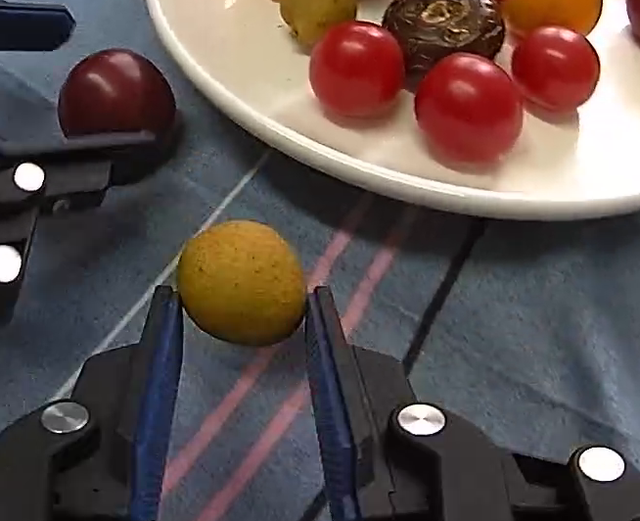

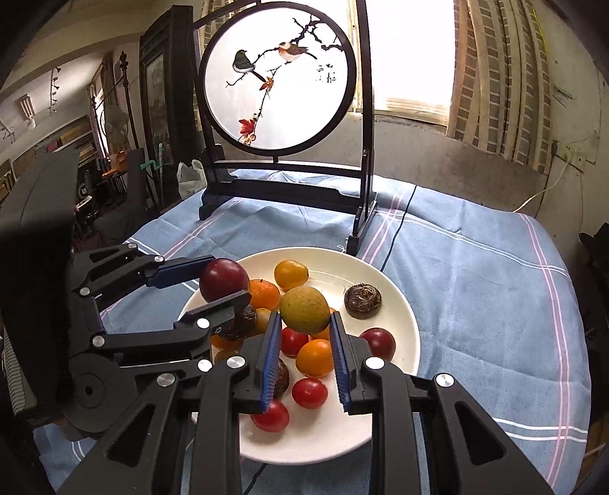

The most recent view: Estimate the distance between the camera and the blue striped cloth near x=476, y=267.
Approximately 305 millimetres.
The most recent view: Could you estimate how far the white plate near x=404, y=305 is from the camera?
Somewhere near 232 millimetres.
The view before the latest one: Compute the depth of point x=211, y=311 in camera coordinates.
Somewhere near 117 millimetres.
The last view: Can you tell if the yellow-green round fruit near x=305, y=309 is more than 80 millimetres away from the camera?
Yep
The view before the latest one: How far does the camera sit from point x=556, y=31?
176 millimetres or so.
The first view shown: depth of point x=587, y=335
148 millimetres.
